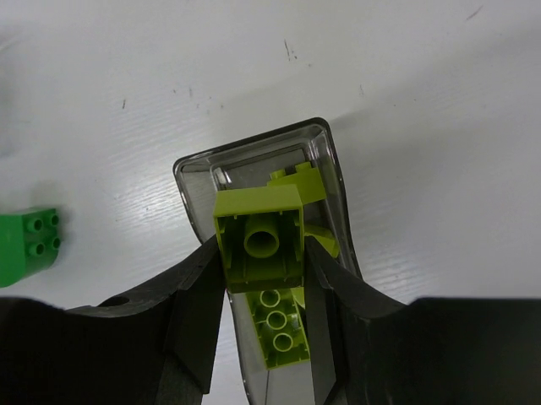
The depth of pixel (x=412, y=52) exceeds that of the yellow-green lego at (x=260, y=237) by 3.2 in.
